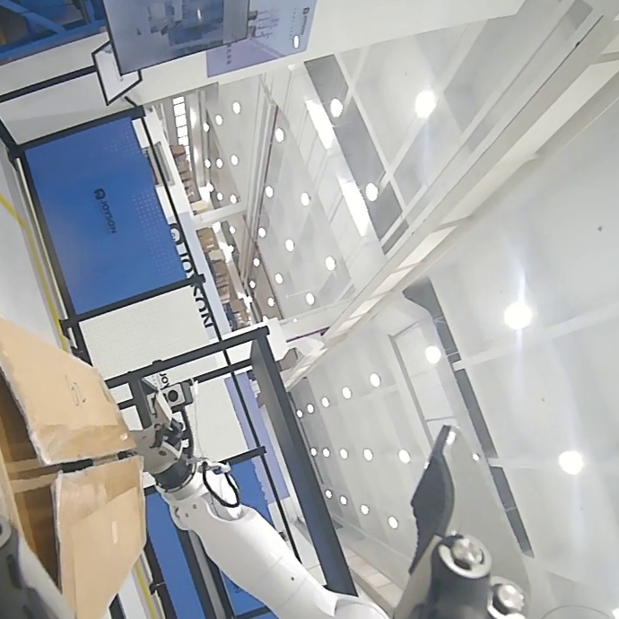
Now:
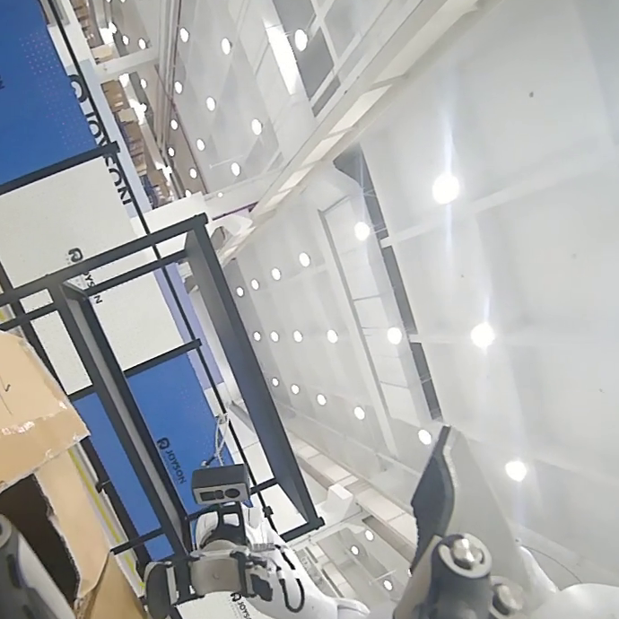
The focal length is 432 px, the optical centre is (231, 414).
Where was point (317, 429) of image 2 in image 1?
[388, 555]
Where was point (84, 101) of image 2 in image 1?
[180, 244]
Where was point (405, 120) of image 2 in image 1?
[471, 255]
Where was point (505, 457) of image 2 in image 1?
[610, 603]
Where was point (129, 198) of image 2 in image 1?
[211, 322]
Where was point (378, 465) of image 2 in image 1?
hidden
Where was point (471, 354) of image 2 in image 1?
[560, 482]
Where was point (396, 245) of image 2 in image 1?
[469, 368]
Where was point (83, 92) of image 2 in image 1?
[180, 237]
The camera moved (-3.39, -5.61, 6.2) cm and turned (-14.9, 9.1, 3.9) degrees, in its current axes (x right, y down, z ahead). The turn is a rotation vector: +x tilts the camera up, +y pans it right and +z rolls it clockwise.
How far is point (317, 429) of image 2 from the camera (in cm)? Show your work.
In image 1: (388, 555)
Lens distortion: small
Without the rotation = (388, 555) rotated by (14.9, -9.1, -3.9) degrees = (313, 427)
Disparity in x = 313 - 317 = -4 px, too small to triangulate
Depth by eye ≈ 735.0 cm
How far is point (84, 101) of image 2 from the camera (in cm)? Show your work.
In image 1: (180, 244)
Lens distortion: too large to triangulate
Depth by eye ≈ 268.1 cm
